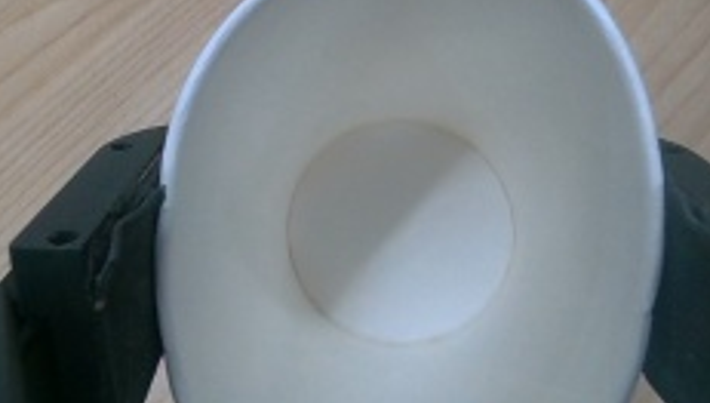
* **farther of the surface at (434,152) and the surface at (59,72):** the surface at (59,72)
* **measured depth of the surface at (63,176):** 6.8 in
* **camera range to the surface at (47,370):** 2.9 in
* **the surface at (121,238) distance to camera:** 3.1 in
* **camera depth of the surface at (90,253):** 2.9 in
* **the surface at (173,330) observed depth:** 3.5 in
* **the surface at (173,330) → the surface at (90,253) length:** 0.8 in
